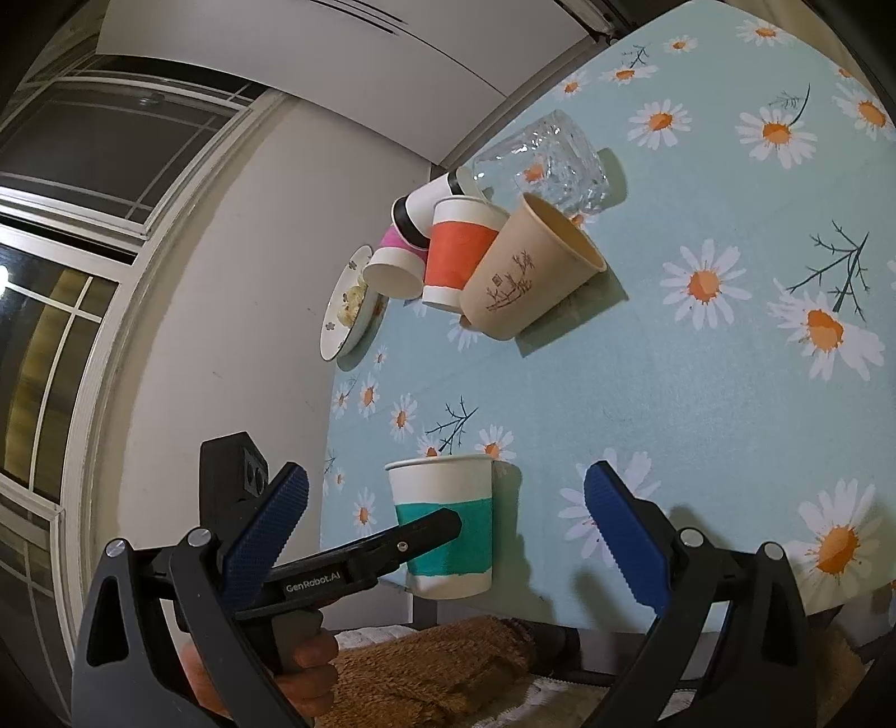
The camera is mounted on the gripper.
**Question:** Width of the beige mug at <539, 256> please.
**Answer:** 56mm

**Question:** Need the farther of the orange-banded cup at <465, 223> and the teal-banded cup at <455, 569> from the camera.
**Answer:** the orange-banded cup

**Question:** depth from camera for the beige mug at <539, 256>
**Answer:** 179mm

